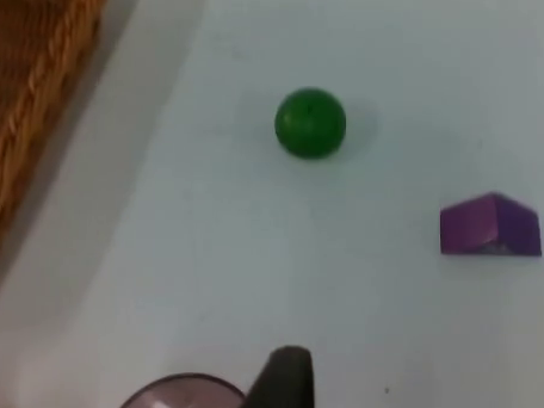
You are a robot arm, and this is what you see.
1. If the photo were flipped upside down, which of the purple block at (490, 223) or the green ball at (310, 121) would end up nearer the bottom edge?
the green ball
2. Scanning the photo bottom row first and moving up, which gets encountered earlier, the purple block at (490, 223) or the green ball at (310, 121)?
the purple block
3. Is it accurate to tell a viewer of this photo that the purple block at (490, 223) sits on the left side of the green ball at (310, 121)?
no
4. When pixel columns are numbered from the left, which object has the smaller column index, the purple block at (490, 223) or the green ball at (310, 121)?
the green ball
